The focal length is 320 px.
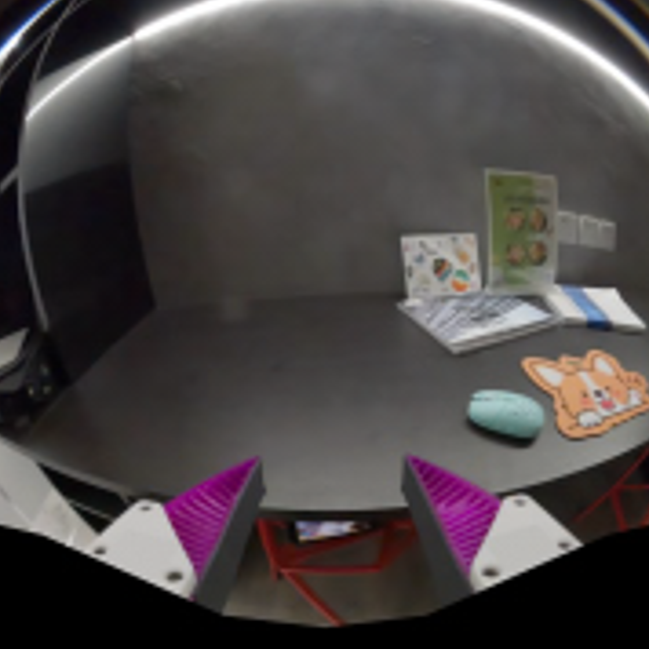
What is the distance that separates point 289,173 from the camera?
711 millimetres

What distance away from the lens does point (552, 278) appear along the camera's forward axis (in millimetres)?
682

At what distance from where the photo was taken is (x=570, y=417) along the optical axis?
0.32m

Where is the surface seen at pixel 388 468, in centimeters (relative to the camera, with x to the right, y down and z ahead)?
(6.9, 15.4, 31.4)

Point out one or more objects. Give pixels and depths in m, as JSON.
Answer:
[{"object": "pale teal mouse", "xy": [504, 410], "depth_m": 0.324}, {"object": "dark table", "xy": [282, 388], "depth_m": 0.471}, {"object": "upright green card", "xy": [523, 224], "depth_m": 0.639}, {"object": "small picture card", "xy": [439, 264], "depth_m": 0.733}]

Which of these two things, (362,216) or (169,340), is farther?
(362,216)

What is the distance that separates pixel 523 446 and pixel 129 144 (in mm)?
1105

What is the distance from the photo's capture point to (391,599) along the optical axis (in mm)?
852

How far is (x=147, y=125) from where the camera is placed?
653 millimetres

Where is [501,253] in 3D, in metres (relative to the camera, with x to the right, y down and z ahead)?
(0.428, -0.177, 0.677)

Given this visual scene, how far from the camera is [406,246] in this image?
71.7 centimetres

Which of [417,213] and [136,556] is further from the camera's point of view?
[417,213]

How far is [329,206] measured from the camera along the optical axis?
739 mm

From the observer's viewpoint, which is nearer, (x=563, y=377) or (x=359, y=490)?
(x=359, y=490)

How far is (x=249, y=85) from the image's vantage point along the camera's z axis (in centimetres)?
61.5

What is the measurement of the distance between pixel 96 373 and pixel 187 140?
0.62 meters

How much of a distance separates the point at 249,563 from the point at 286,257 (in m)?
1.27

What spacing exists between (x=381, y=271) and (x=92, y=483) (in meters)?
0.76
